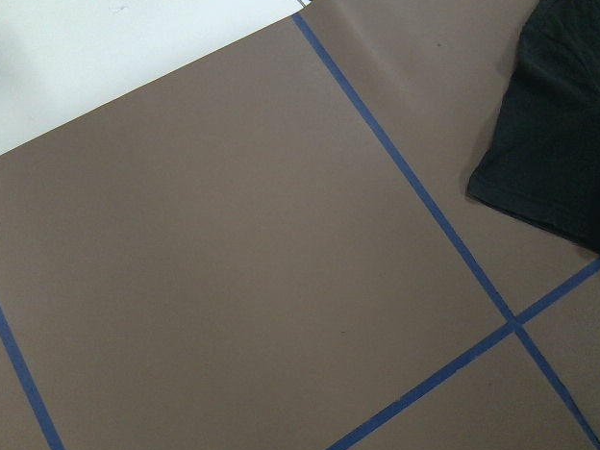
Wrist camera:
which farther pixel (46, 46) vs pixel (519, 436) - pixel (46, 46)
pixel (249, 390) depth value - 397 millimeters
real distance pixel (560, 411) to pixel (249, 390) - 284 millimeters
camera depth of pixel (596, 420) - 405 millimeters
